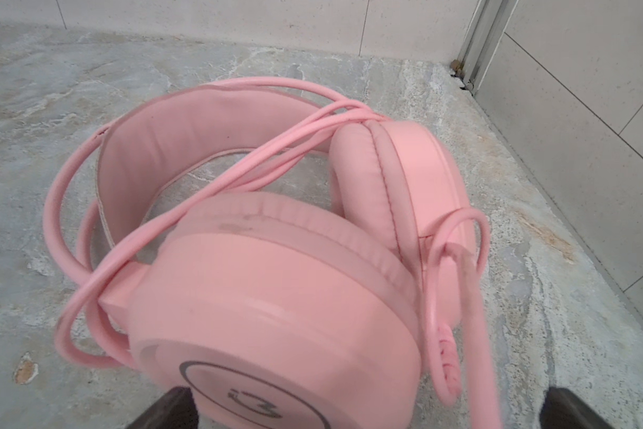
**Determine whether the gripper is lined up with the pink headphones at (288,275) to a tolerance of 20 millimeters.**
No

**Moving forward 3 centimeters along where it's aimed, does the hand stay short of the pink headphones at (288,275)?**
No

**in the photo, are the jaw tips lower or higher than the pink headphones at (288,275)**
Lower

